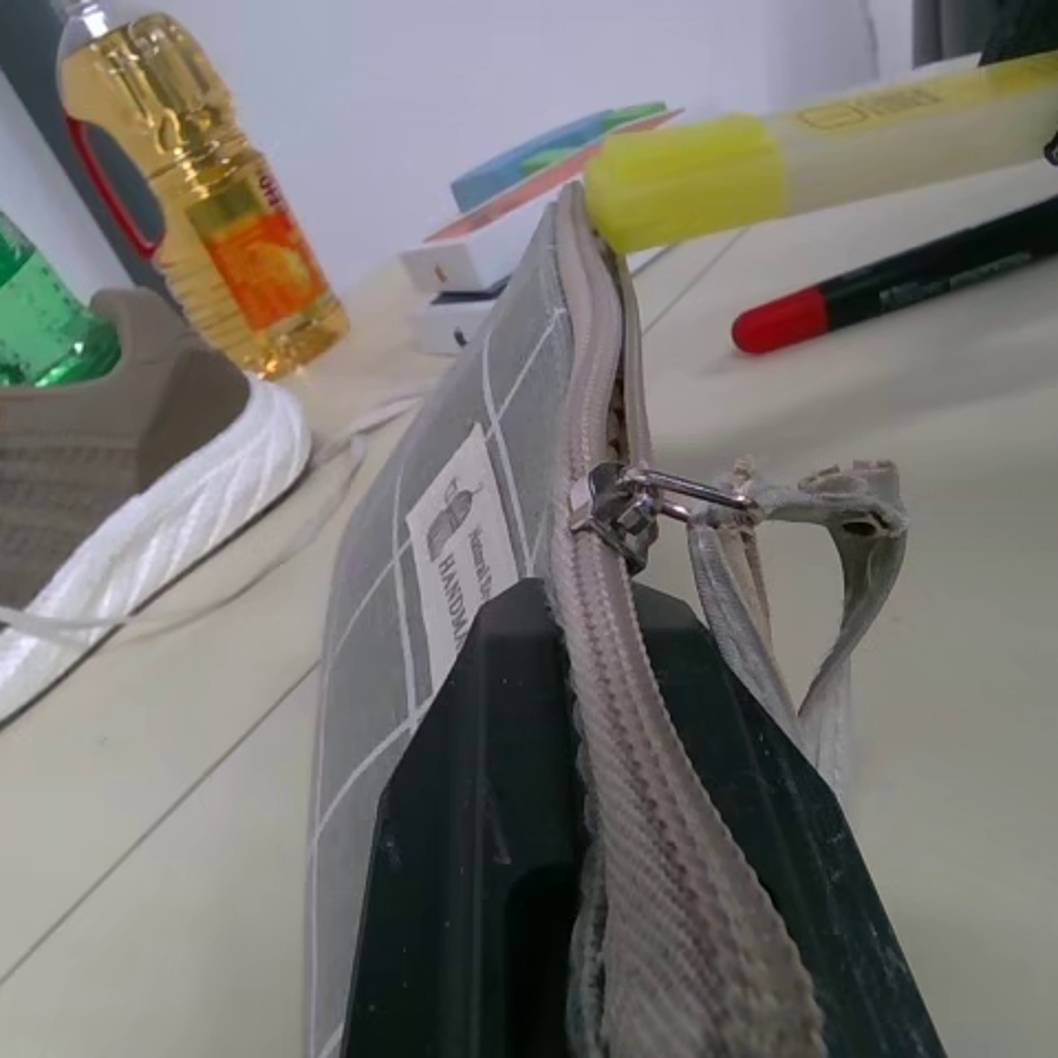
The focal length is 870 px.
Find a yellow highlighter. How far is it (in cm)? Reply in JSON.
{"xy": [684, 181], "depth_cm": 16.2}
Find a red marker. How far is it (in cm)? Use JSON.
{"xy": [1056, 225], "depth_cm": 28.3}
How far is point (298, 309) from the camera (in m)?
0.57
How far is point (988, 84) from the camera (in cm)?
17.2
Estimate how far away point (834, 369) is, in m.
0.29
